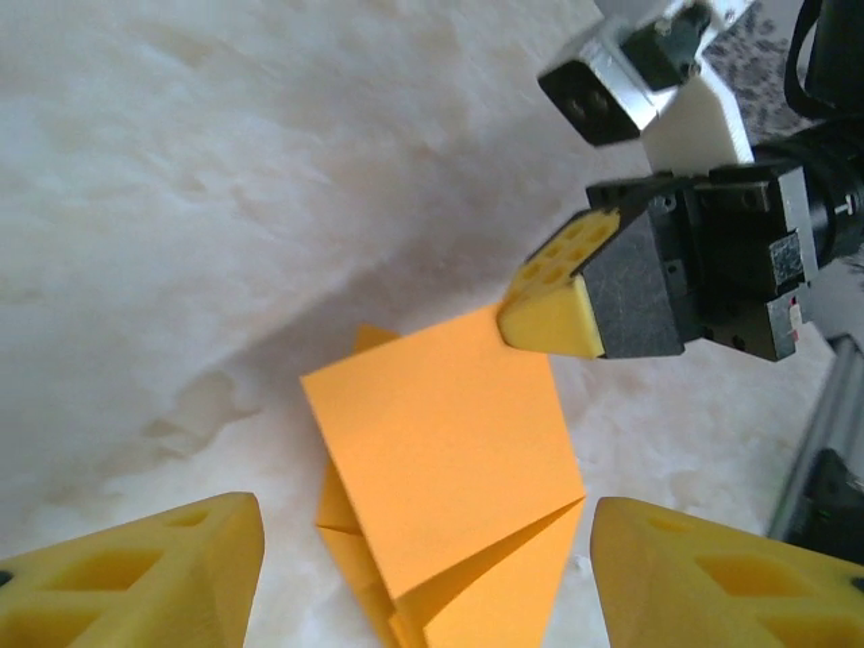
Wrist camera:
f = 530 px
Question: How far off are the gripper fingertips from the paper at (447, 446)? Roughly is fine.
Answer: 11 centimetres

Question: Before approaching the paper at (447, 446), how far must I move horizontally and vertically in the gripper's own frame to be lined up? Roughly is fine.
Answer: right: 1 centimetre / down: 6 centimetres

